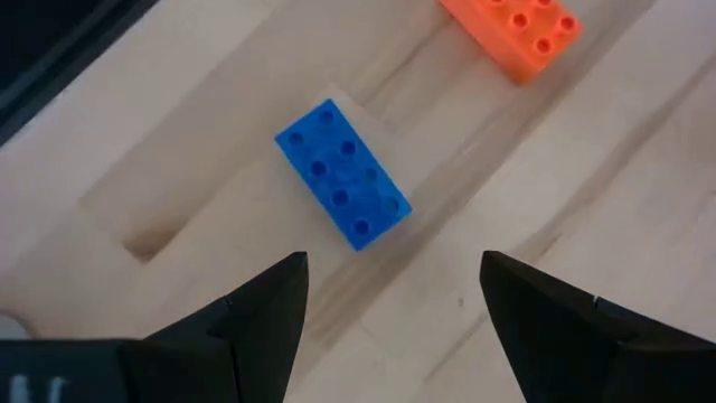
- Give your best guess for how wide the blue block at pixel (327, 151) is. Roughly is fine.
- 31 mm
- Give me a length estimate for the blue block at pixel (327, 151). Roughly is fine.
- 64 mm
